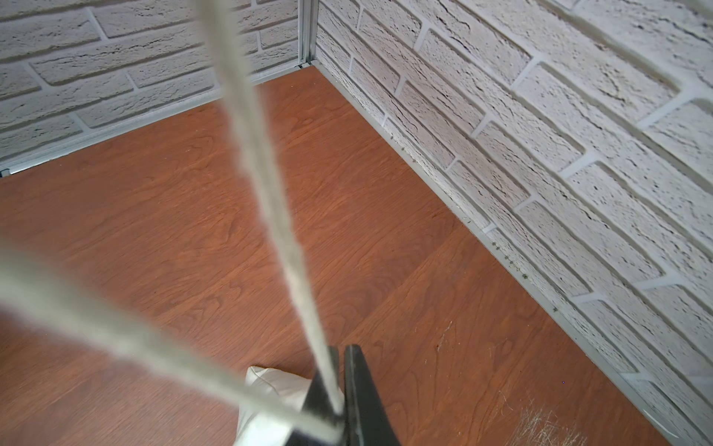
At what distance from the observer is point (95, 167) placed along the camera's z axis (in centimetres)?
42.8

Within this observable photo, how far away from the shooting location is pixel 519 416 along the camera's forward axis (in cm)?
37.2

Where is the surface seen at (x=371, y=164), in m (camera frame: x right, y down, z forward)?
(0.059, -0.108, 0.534)

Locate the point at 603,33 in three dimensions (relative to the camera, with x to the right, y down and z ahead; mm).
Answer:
(293, -195, 281)

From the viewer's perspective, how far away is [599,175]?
34.0cm

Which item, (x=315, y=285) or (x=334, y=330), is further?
(x=315, y=285)

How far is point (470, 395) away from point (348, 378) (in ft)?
1.33

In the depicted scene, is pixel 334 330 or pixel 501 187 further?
pixel 501 187

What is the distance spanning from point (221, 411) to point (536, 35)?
1.990 feet

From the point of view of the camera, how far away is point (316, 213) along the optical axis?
0.46 meters

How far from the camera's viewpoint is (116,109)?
0.49 metres

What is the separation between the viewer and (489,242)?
19.67 inches

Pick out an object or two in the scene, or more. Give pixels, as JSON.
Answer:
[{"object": "drawstring", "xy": [266, 169]}]

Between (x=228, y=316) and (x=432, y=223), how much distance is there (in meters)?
0.39

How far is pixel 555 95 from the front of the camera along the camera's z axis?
337mm

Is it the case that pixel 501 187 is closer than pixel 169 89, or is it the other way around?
pixel 501 187

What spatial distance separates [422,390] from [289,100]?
0.58 meters

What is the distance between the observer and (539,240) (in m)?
0.45
